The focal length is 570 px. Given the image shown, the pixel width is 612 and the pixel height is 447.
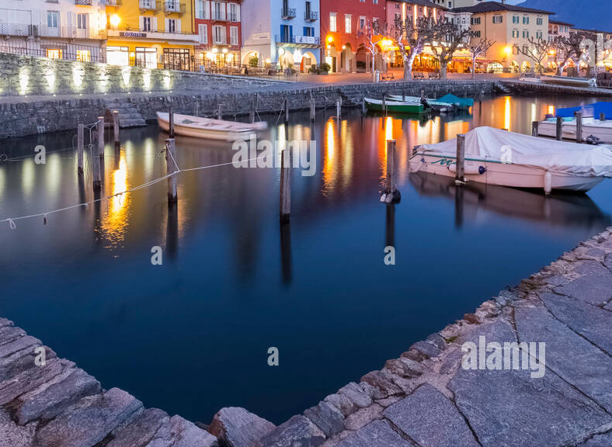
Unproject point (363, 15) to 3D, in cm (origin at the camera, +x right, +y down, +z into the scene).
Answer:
(701, -2544, 6887)

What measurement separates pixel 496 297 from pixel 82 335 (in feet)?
21.7

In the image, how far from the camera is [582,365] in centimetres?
549

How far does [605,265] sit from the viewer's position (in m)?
8.43

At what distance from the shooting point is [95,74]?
3635 centimetres

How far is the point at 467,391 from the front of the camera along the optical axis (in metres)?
5.06

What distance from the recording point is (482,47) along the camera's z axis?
255 ft

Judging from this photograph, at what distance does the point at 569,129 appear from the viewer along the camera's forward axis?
94.6 feet

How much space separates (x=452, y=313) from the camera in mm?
10722

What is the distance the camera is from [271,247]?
14.3 metres

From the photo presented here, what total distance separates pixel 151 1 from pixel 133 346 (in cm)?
4683

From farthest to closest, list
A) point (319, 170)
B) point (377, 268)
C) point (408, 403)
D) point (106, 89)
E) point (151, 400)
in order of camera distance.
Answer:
point (106, 89)
point (319, 170)
point (377, 268)
point (151, 400)
point (408, 403)

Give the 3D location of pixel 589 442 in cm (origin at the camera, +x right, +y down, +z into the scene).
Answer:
(201, 156, 430)

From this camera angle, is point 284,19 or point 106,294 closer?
point 106,294

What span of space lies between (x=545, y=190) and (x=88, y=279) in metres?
14.2

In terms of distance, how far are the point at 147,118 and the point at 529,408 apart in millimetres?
35062

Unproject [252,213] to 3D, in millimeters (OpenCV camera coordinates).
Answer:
(-1656, -305, 17335)

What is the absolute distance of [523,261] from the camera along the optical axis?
13650mm

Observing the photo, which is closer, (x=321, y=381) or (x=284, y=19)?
(x=321, y=381)

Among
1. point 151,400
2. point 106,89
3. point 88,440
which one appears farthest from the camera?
point 106,89

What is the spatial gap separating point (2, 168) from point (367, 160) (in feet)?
52.6

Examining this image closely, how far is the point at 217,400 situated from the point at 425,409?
376 centimetres

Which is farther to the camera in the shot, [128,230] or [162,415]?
[128,230]
